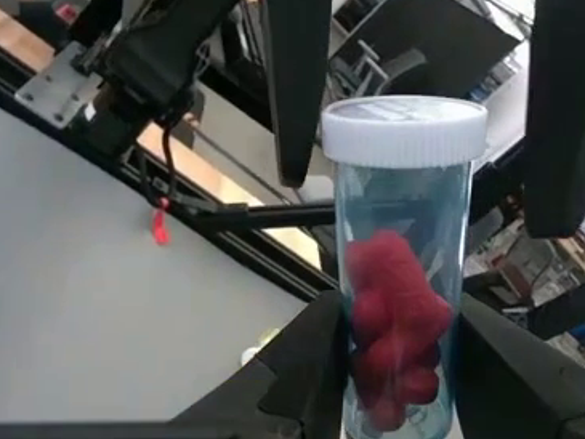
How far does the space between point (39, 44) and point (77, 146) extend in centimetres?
18.2

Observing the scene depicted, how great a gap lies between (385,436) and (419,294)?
3.0 centimetres

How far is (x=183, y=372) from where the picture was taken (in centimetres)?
45.2

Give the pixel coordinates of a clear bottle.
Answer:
(396, 292)

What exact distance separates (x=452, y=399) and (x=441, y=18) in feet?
14.42

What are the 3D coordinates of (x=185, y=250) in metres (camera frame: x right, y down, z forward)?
(-0.112, 0.033, 0.565)

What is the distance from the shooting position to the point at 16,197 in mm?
455

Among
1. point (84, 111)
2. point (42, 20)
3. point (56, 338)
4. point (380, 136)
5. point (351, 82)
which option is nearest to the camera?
point (380, 136)

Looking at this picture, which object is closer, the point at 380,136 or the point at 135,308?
the point at 380,136

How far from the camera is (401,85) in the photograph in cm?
402.7

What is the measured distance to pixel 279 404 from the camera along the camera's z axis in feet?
0.20

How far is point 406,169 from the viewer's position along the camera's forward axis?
75 millimetres

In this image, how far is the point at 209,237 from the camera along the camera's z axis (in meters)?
0.61

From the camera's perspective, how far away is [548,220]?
0.287 ft

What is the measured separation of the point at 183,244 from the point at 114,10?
959 mm

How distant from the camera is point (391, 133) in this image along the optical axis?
7.2 centimetres

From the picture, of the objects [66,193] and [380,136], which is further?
[66,193]

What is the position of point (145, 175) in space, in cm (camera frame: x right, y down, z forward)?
(-15.8, -4.8, 58.3)
